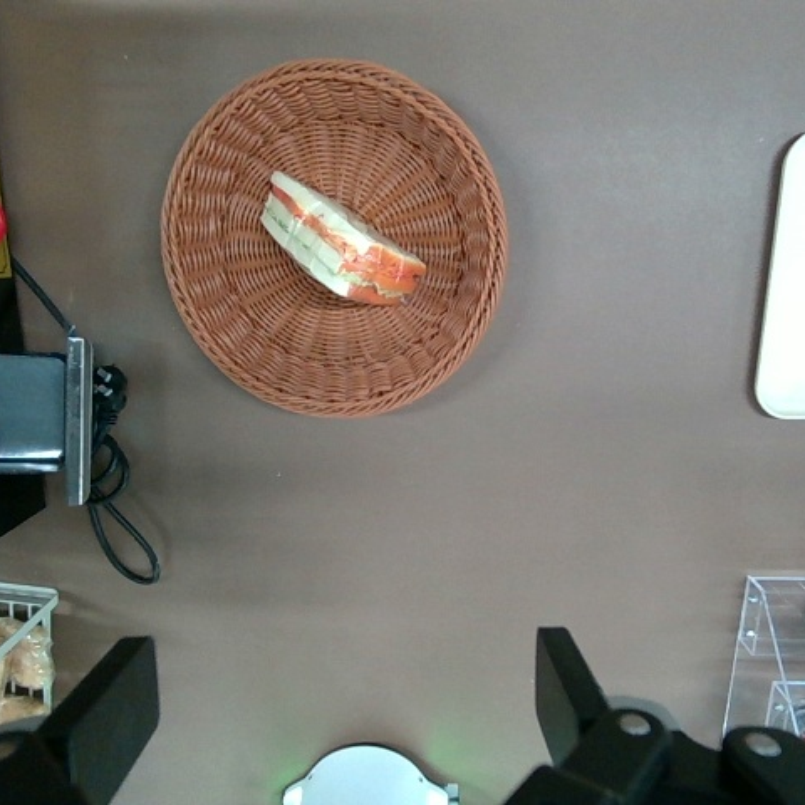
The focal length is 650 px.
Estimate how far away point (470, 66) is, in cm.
56.2
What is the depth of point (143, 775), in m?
0.742
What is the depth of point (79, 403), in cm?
55.7
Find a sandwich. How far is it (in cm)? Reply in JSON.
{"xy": [339, 240], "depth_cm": 48.1}
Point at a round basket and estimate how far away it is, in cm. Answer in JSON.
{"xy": [223, 321], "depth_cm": 58.1}
